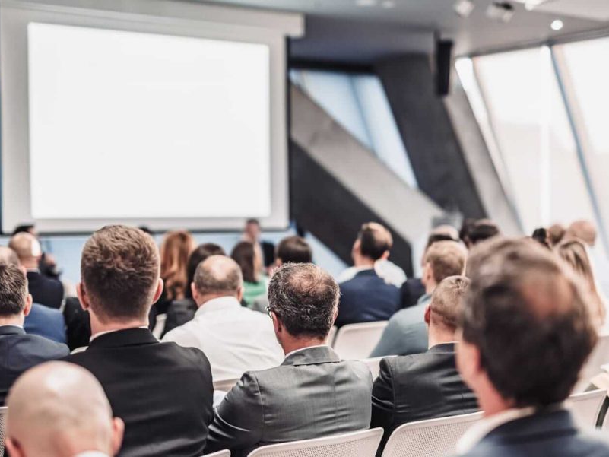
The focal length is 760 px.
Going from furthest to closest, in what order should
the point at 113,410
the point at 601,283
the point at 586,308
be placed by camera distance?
the point at 601,283 → the point at 113,410 → the point at 586,308

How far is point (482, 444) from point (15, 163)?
6738 millimetres

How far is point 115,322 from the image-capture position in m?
2.04

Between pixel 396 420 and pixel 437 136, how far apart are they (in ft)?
28.7

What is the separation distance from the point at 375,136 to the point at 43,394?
37.9 feet

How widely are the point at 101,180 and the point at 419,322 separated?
15.9 feet

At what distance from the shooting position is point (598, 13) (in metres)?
7.84

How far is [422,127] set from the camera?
35.9ft

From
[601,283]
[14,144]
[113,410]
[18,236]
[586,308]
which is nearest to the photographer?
[586,308]

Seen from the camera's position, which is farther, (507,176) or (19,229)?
(507,176)

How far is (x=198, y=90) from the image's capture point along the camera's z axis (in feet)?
26.1

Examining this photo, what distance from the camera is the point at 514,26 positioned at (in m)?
9.09

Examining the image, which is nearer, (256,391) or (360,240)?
(256,391)

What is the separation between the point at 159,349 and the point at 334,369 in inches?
21.9

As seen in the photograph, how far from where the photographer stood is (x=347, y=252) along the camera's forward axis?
36.2ft

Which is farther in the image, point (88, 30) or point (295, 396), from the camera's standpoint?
point (88, 30)

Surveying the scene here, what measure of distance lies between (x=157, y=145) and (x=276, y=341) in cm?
483

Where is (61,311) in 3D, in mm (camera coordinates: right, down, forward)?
(-1414, 484, 4488)

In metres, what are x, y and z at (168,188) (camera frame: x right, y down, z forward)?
(-1.41, -0.41, 7.91)

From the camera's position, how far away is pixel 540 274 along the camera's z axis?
994 mm

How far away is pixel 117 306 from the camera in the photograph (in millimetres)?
2028

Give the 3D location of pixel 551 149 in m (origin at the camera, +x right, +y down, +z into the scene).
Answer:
(3.51, -1.12, 10.66)

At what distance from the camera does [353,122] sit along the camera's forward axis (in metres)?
12.3
